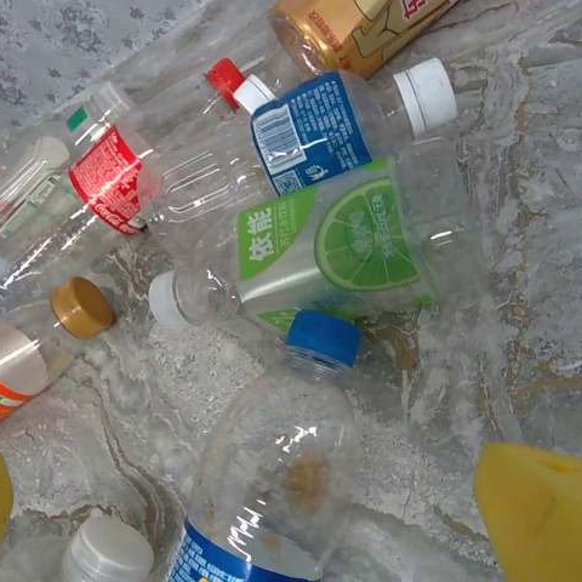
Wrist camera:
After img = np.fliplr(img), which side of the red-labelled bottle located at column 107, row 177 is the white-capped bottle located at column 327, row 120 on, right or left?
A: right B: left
B
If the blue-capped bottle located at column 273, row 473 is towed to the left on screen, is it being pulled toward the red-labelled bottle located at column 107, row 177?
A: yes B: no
A
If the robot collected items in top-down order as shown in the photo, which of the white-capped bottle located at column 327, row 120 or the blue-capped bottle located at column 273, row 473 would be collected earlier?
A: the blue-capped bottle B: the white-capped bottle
B
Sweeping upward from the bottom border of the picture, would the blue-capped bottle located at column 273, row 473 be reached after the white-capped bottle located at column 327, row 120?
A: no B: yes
A
